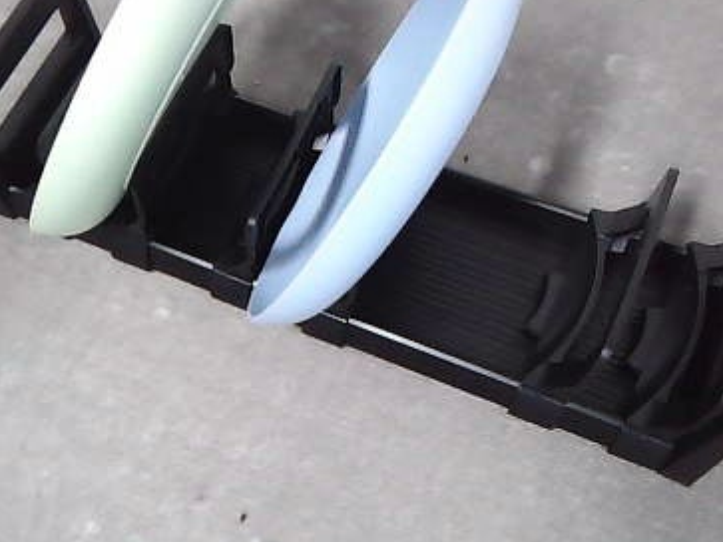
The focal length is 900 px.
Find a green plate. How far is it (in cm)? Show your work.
Pixel: (140, 74)
Edges: (94, 52), (174, 95)
Apparent size = sqrt((174 - 94)^2 + (95 - 52)^2) = 91 px
Real size: about 3.8 cm
Depth = focal length * real size / apparent size = 900 * 3.8 / 91 = 37.6 cm
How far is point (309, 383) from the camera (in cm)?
46.4
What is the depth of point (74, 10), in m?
0.490
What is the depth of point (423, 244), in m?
0.482
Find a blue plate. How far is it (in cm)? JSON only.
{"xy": [403, 124], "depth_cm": 30.5}
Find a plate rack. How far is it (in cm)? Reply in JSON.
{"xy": [471, 303], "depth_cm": 46.7}
